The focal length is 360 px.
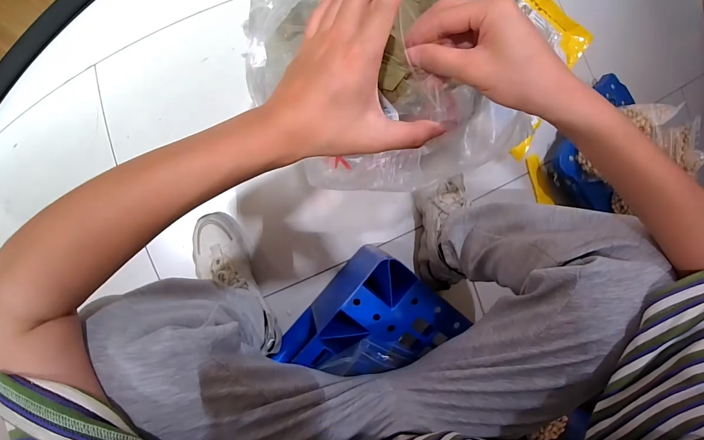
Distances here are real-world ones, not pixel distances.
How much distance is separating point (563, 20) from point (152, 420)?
1067mm

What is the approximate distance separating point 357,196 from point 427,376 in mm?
380

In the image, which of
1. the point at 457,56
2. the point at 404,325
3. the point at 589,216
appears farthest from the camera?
the point at 404,325

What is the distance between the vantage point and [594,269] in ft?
0.915

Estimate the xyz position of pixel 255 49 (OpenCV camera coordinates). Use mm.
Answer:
(-91, -152, 293)

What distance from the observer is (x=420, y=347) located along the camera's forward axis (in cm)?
59.2

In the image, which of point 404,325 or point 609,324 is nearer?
point 609,324

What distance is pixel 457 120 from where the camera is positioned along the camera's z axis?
544 millimetres

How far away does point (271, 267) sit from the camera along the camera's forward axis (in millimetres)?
676

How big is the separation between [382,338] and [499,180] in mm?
433

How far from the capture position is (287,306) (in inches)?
27.36

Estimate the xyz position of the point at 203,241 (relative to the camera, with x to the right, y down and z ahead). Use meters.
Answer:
(-0.261, 0.040, 0.597)

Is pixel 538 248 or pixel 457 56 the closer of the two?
pixel 457 56

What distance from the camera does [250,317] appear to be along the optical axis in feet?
1.690

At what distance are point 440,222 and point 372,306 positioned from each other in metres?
0.189

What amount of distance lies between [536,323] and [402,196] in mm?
421

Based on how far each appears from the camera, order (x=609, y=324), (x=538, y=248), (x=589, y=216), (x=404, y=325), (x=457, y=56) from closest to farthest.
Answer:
(x=457, y=56), (x=609, y=324), (x=589, y=216), (x=538, y=248), (x=404, y=325)

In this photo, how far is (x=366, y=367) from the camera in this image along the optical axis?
1.847 ft

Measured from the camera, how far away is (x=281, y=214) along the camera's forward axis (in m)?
0.676

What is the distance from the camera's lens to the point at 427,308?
22.84 inches

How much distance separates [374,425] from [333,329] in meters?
0.198

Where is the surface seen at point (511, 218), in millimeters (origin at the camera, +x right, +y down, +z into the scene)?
(220, 0, 464)

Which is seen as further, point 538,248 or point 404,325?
point 404,325
